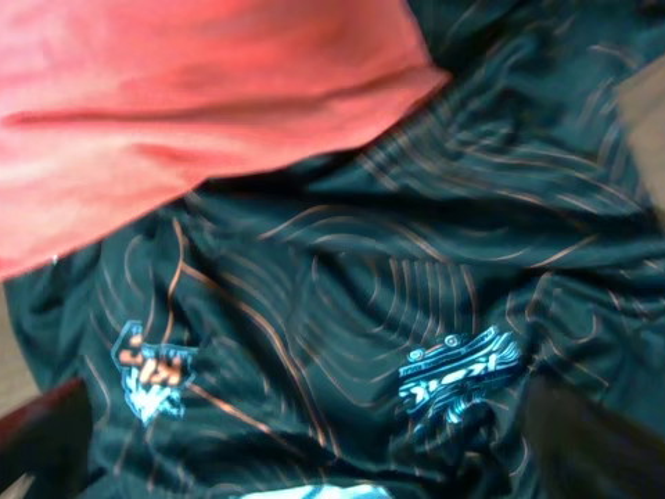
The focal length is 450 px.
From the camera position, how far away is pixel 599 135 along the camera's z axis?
0.246 metres

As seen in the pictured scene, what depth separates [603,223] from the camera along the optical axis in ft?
0.812

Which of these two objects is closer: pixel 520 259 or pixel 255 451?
pixel 520 259

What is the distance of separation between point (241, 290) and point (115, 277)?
0.076 metres

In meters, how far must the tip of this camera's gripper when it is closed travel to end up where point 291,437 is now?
0.194

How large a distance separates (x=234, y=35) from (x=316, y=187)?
0.316 ft

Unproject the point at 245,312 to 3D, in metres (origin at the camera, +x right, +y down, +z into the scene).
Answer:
(-0.052, 0.037, 0.264)

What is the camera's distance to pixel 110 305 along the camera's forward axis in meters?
0.262

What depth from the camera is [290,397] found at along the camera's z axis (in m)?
0.268

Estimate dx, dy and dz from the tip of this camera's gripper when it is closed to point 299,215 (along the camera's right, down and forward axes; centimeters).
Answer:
(-1.3, -5.4, 16.1)

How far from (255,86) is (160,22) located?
6.5 centimetres

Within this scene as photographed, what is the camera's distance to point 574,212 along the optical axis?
9.82 inches

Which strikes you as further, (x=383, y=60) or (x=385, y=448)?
(x=385, y=448)

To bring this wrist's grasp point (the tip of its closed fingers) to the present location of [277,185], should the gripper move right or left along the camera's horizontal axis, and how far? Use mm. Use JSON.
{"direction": "left", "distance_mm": 25}

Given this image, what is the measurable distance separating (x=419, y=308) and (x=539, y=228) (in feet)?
0.255

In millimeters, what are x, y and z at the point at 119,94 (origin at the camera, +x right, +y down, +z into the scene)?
(-123, -89, 251)

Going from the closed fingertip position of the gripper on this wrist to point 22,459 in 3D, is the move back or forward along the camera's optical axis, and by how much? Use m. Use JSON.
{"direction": "back", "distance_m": 0.027}

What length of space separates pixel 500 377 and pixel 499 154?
0.126 m

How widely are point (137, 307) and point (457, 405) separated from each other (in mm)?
197

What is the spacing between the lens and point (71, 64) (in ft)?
0.818

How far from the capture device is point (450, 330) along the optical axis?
0.263 m

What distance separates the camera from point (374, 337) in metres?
0.266

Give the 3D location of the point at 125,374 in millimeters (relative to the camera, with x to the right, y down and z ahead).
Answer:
(-125, 76, 264)

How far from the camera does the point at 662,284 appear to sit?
0.251m
